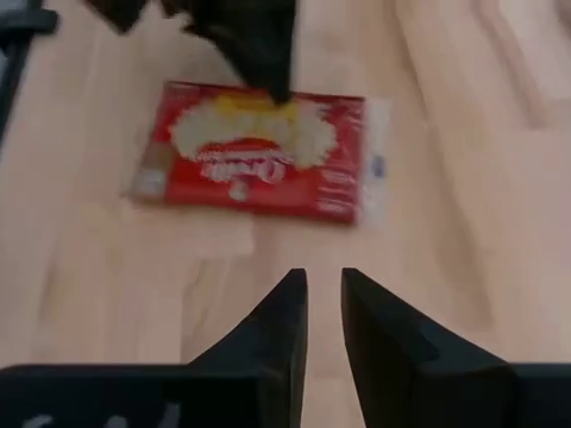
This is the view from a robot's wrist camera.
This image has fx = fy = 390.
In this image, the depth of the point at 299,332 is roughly 2.8 inches.
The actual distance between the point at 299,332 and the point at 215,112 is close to 9.9 inches.
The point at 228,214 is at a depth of 10.3 inches.
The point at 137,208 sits 10.5 inches from the camera.
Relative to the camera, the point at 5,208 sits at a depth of 10.7 inches.
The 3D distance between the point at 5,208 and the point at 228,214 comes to 6.2 inches.
